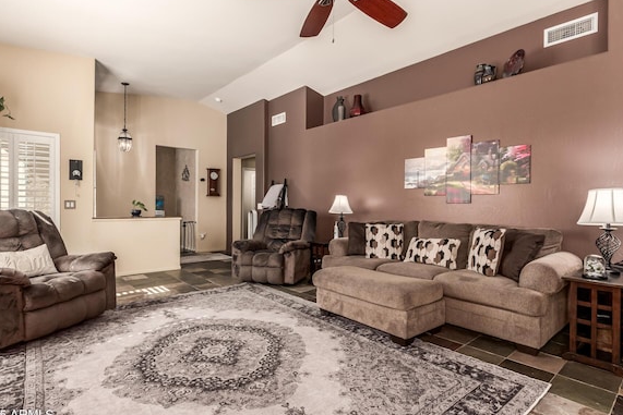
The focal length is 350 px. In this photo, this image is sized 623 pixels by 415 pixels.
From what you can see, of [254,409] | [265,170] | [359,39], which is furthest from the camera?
[265,170]

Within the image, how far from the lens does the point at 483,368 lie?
2333 mm

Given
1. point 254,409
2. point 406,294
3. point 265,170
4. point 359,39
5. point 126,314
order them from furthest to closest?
point 265,170
point 359,39
point 126,314
point 406,294
point 254,409

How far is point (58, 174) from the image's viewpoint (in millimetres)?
5170

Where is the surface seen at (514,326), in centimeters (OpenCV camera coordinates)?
(156, 92, 264)

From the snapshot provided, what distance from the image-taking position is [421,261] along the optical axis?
3712 millimetres

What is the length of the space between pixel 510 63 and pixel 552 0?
2.09ft

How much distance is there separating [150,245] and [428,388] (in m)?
5.16

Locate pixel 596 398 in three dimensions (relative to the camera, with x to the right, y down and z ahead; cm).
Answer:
(166, 111, 199)

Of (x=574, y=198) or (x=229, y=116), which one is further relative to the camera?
(x=229, y=116)

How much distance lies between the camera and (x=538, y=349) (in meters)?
2.53

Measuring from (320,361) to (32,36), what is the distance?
5.43m

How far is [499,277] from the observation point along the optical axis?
9.91 feet

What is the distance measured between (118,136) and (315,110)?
4003mm

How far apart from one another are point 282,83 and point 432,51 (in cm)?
279

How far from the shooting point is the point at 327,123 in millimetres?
6146

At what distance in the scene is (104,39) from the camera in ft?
15.8

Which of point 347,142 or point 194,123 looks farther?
point 194,123

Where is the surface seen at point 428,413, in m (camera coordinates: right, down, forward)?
(0.62, 1.09, 1.84)

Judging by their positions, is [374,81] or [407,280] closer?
[407,280]

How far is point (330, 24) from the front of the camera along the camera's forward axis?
182 inches

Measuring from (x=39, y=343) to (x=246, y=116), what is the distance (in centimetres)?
576

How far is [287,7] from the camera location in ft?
13.2
